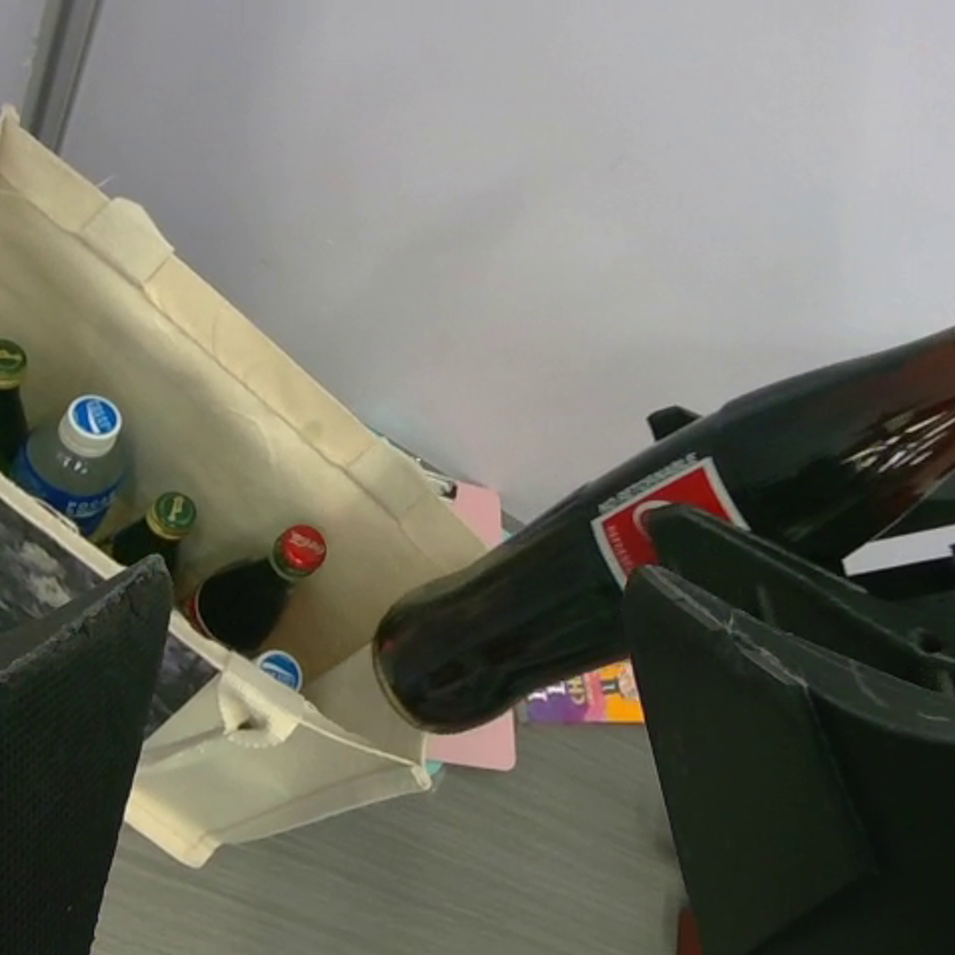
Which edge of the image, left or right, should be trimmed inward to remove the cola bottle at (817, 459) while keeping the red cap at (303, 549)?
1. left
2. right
2. right

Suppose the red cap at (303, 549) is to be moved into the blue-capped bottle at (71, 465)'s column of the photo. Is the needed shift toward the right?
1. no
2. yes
1. no

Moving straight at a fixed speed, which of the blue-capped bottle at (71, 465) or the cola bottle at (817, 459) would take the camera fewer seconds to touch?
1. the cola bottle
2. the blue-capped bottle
1. the cola bottle

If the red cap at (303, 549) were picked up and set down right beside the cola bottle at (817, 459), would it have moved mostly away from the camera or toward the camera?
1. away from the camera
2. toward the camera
2. toward the camera

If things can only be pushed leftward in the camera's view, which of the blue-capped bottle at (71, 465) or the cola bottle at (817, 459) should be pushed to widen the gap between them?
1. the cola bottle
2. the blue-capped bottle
2. the blue-capped bottle

